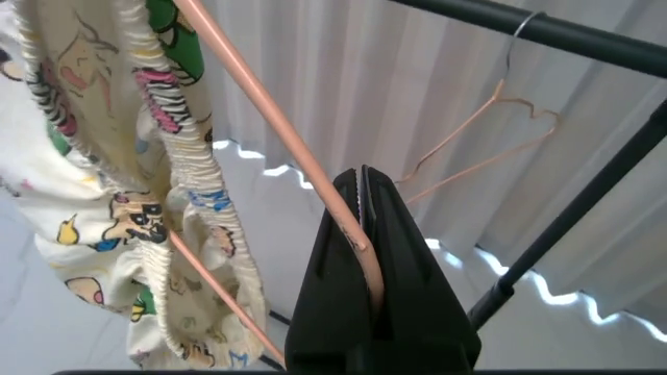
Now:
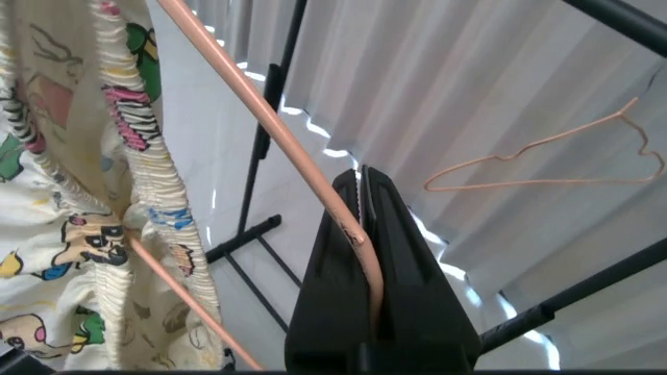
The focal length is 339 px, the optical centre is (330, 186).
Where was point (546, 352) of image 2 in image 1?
[533, 286]
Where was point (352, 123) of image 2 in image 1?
[280, 140]
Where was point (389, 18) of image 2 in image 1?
[271, 33]
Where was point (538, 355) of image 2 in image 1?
[527, 293]
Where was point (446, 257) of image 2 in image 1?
hidden
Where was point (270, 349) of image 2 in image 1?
out of view
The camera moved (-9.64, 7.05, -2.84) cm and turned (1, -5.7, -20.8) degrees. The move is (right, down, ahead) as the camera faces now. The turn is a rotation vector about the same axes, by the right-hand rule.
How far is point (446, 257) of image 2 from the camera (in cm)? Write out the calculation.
Same point in image 1: hidden, so can't triangulate
Depth ≈ 136.5 cm
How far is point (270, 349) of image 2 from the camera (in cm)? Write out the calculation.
Same point in image 1: out of view, so can't triangulate
Depth ≈ 107.9 cm
